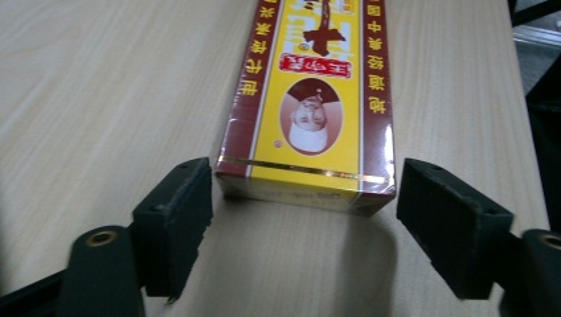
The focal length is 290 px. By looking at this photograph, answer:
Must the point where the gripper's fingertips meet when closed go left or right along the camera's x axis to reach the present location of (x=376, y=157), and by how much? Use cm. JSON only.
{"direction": "right", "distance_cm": 2.2}

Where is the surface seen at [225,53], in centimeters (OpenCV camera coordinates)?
(-2.8, -5.4, 14.8)

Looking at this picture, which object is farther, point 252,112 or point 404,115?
point 404,115

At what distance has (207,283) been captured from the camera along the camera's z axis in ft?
0.328

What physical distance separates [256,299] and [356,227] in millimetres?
45

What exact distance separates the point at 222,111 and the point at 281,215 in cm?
5.5

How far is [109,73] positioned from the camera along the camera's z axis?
5.46 inches

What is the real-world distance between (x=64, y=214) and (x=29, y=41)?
100 millimetres

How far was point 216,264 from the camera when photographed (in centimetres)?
10.3

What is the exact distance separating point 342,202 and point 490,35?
147mm

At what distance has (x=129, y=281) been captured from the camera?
0.162ft

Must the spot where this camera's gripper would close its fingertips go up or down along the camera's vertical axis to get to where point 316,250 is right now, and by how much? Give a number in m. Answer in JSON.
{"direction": "down", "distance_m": 0.027}

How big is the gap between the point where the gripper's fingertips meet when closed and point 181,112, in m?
0.064

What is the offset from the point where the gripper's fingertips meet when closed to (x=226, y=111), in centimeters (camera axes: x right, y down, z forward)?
(-3.4, -2.9, 1.9)

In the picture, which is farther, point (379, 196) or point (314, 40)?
point (314, 40)

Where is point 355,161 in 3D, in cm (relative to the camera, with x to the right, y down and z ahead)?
(2.5, 0.1, 9.5)

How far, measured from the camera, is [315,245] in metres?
0.108

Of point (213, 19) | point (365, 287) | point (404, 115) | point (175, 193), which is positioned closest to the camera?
point (175, 193)

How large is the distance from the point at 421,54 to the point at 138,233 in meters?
0.160

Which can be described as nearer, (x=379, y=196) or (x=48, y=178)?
(x=379, y=196)

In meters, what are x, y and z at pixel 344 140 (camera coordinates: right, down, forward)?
(0.022, -0.006, 0.098)

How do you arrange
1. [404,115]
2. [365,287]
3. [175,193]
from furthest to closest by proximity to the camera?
[404,115] → [365,287] → [175,193]

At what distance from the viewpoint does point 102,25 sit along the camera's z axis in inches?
6.02

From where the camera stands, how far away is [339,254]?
0.349 feet

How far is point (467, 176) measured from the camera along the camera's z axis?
124 mm

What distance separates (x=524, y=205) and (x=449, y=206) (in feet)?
0.254

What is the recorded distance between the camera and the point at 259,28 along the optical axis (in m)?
0.121
